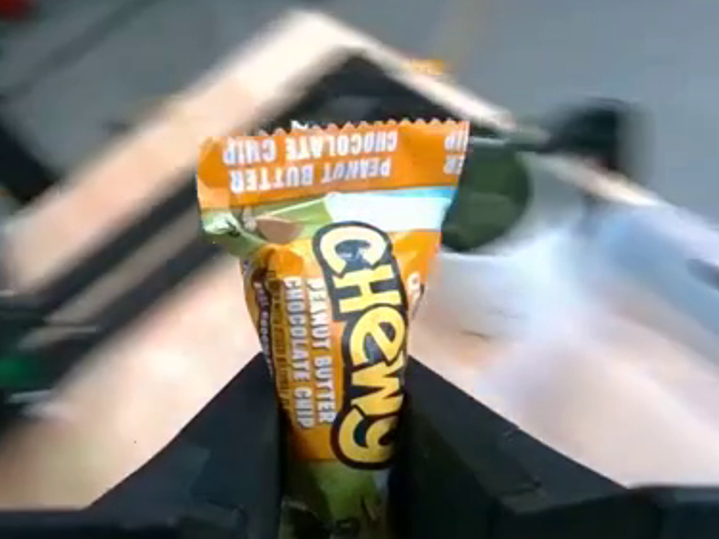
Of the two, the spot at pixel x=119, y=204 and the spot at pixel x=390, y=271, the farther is the spot at pixel x=119, y=204.
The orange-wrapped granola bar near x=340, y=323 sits 8.2 cm from the camera.
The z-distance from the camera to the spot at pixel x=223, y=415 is 7.7 cm.
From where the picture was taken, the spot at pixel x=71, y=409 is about 38.2 cm away.
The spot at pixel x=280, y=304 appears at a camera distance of 8.2 cm.
